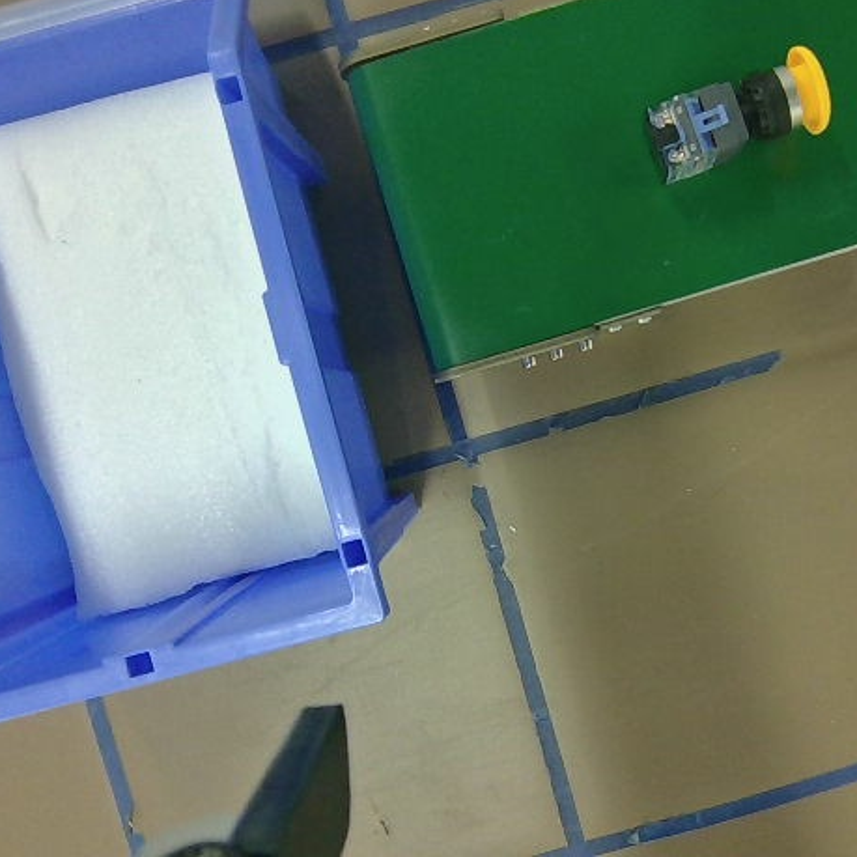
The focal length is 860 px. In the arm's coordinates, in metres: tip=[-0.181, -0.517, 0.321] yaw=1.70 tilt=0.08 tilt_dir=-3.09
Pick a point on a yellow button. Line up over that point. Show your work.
Yellow button: pixel (742, 111)
Going straight down, the gripper lands at: (556, 497)
Gap right in the picture ≈ 0.089 m
Gap up in the picture ≈ 0.192 m
Picture right, in the arm's axes = (cos(yaw), sin(yaw)) = (cos(1.70), sin(1.70)) = (-0.129, 0.992)
Picture up, in the arm's axes = (-sin(yaw), cos(yaw)) = (-0.992, -0.129)
Move = gap right * picture right + gap up * picture up = 0.089 * (-0.129, 0.992) + 0.192 * (-0.992, -0.129) = (-0.202, 0.064) m
Goal = tip + move = (-0.181, -0.517) + (-0.202, 0.064) = (-0.383, -0.453) m
Length of the move = sqrt((-0.202)^2 + 0.064^2) = 0.212 m
Lined up already (within 0.02 m)? 0.212 >= 0.02, so no
